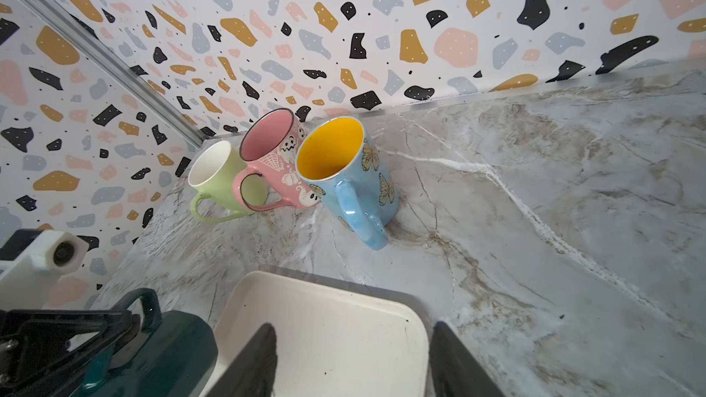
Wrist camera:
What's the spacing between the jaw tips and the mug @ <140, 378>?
Distance is 9.0 in.

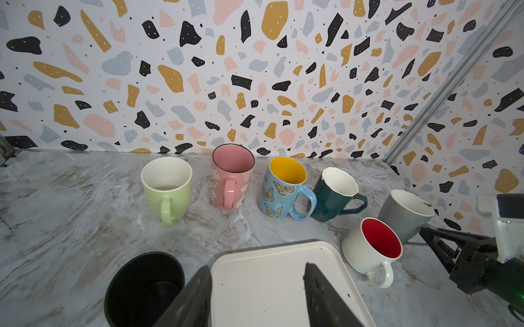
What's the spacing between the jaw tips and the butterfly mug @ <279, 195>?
Distance is 11.5 in.

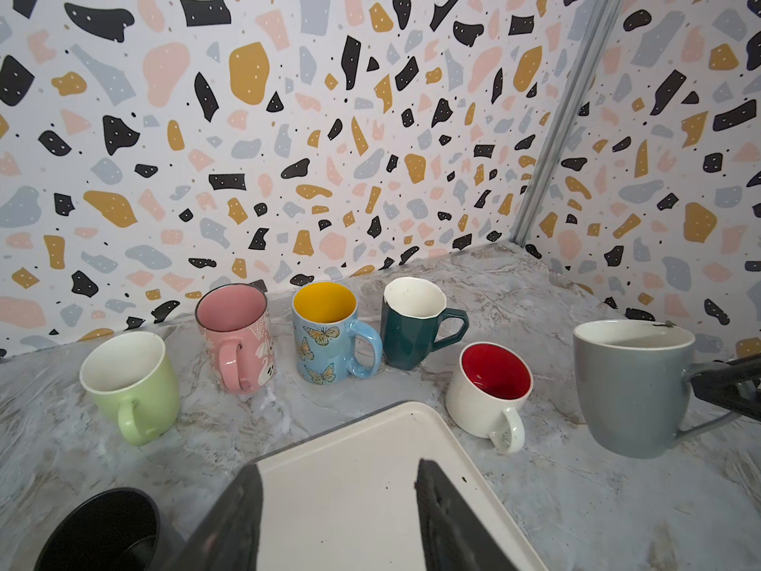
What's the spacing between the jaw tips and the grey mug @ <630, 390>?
Distance is 11.7 in.

